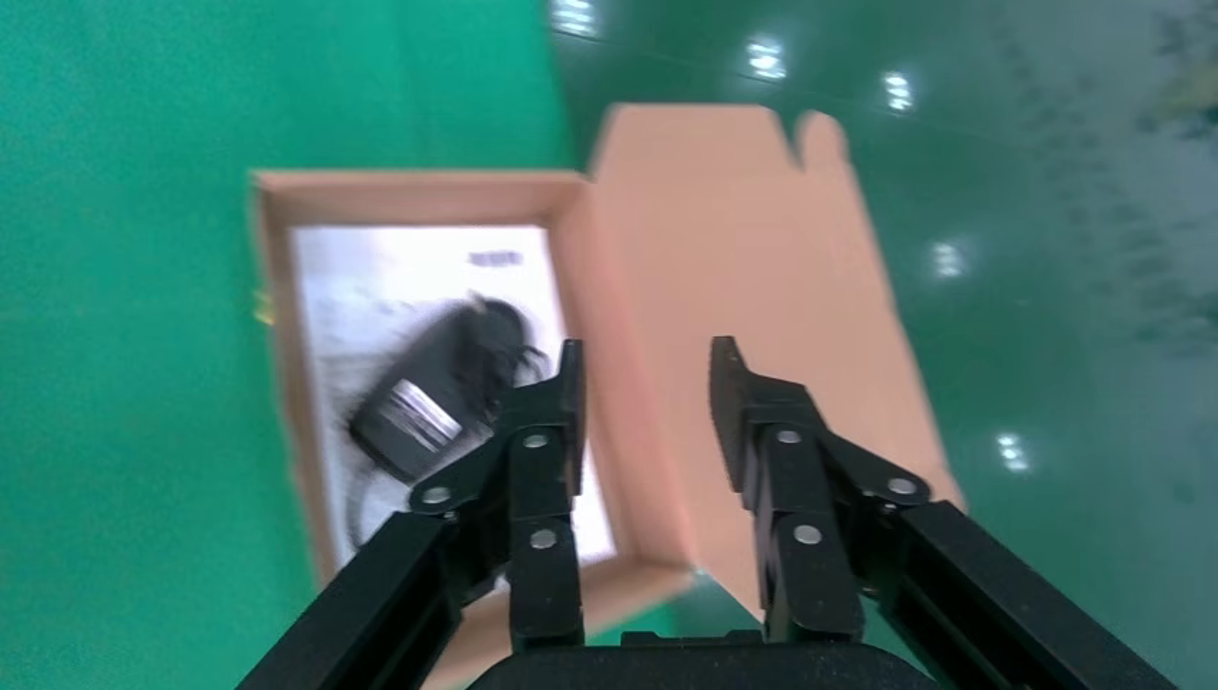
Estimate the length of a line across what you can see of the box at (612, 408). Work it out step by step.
Physical size ≈ 24.9 cm
Edge pixels: (569, 172), (649, 605)
Size in the image = √((649 - 569)² + (605 - 172)²) = 440 px
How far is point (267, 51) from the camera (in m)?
0.349
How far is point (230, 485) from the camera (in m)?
0.287
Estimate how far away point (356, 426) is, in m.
0.314
